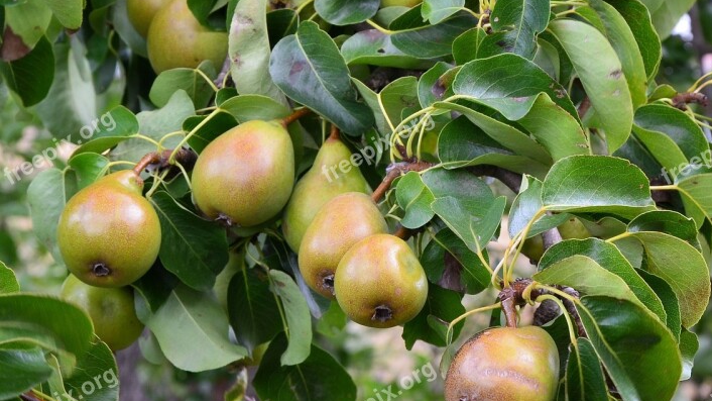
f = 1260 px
Between the russeted brown pear near column 503, row 382 and the green pear near column 321, row 188, what's closest to the camera?
A: the green pear
B: the russeted brown pear
B: the russeted brown pear
From this vantage point, how far off is pixel column 402, row 275?
A: 26 in
B: 15 in
A: 26 in
From where this photo was taken, how far away is pixel column 441, row 78?
A: 28 in
B: 17 in
C: 73 in
D: 45 in
A: 28 in
